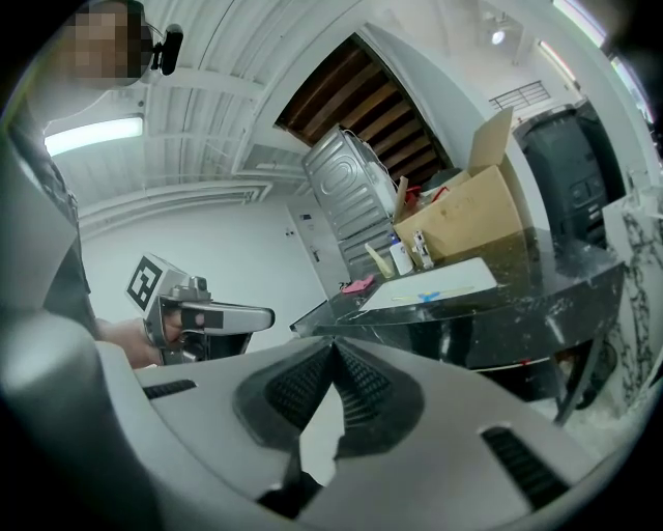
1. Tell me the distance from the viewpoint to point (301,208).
317.8 cm
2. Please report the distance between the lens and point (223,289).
177.5 cm
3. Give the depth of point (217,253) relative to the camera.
184.6 cm
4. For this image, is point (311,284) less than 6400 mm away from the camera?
yes
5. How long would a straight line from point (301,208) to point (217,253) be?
190.5 cm
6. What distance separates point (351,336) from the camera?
44.2 cm
